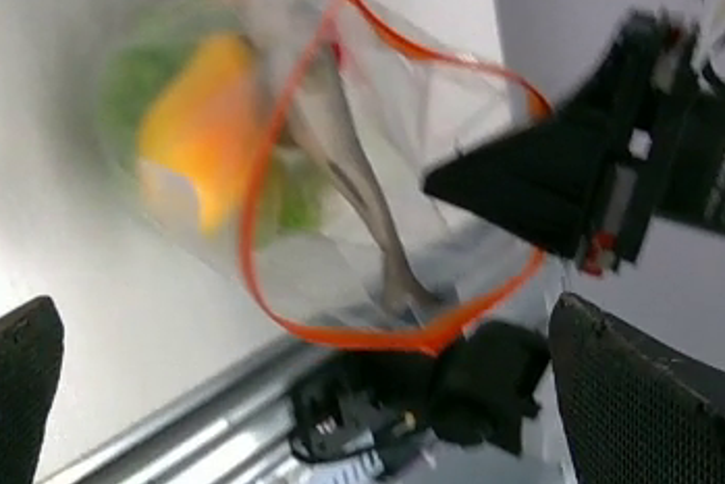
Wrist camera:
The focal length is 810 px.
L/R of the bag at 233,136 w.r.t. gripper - Left.
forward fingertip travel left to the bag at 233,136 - 20.4cm.
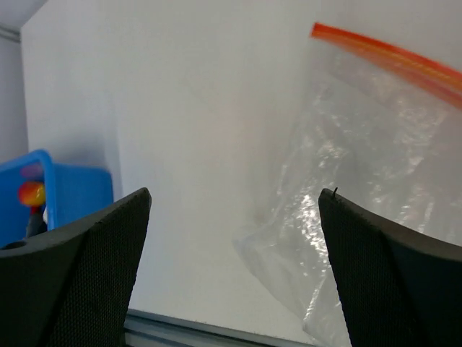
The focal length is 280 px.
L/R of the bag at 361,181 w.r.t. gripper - Right.
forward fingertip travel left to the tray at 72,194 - 17.0cm.
